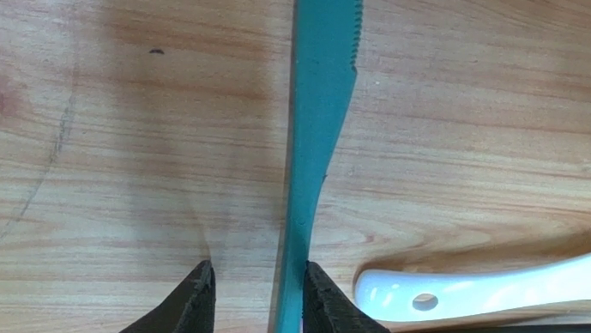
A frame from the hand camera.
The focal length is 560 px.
Question: What depth does the camera see point [212, 262] at?
Answer: 14.8 cm

Question: Measure the straight-line distance from point [304, 259] to point [153, 273].
Answer: 4.1 cm

Question: Which one's nearer, point [153, 273] or point [324, 54]?
Answer: point [324, 54]

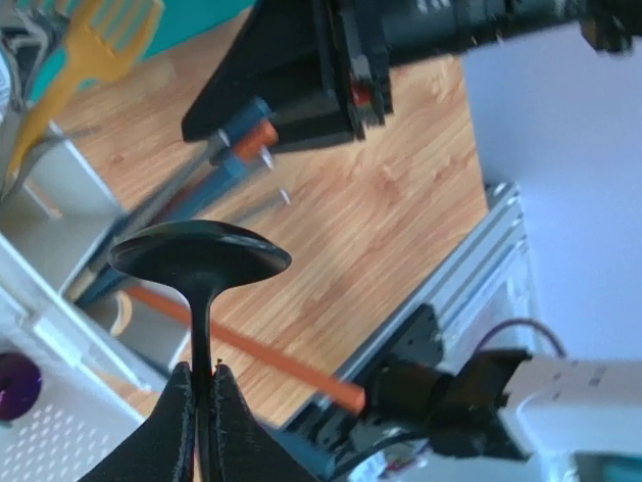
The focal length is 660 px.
Question: What depth does the camera see point [442, 45] at?
Answer: 33.1 cm

Question: Measure the straight-line distance from point [393, 414] to point [359, 305].
Answer: 10.1 cm

Question: Which one's nearer, point [251, 90] or point [339, 178]?
Answer: point [251, 90]

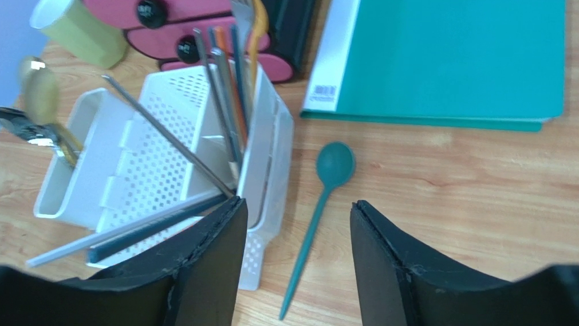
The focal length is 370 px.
Question: What depth does the camera see point [90, 124] at?
Answer: 37.5 cm

Question: Measure the straight-line distance from point [177, 169] to point [283, 198].
Answer: 15.2 cm

Question: Which one's nearer, point [258, 136] or point [177, 169]?
Answer: point [258, 136]

